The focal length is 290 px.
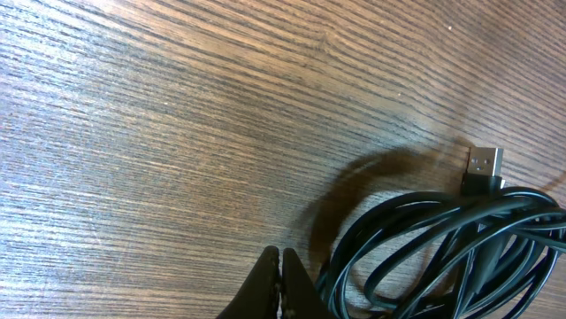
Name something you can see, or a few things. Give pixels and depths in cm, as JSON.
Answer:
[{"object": "USB plug", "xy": [484, 166], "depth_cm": 12.6}]

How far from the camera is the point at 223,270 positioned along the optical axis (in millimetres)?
114

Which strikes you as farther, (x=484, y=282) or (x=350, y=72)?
(x=484, y=282)

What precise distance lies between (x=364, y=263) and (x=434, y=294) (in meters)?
0.049

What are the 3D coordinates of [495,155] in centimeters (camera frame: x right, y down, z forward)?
(9.1, -0.2, 12.2)

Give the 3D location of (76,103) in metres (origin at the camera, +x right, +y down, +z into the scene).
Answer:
(-0.063, -0.017, 0.086)

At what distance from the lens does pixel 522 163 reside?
0.144 metres

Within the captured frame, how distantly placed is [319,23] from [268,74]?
1.00 inches

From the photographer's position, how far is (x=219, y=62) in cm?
9.4

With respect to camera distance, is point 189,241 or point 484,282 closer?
point 189,241

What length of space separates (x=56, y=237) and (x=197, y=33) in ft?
0.268

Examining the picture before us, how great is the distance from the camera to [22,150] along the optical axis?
86 millimetres

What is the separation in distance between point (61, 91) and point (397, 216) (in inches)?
4.71

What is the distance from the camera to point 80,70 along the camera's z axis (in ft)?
0.278

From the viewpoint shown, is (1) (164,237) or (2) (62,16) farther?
(1) (164,237)

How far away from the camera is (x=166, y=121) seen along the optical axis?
3.73 inches

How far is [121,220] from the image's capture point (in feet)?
0.324

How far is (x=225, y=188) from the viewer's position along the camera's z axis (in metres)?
0.106
